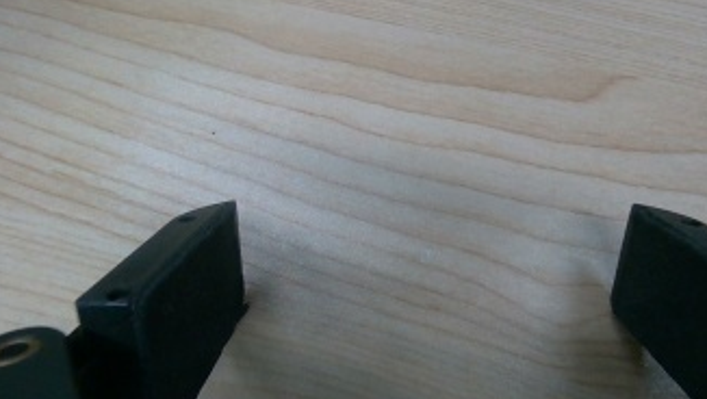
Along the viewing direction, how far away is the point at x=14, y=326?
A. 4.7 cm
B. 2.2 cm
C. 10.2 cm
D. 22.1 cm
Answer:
C
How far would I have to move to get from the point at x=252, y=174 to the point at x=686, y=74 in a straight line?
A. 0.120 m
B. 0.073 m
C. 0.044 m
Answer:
A
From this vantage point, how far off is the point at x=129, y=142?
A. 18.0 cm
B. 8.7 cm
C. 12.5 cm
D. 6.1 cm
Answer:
C
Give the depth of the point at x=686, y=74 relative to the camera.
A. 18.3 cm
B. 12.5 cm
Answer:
B
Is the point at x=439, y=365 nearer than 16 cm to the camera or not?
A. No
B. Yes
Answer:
B
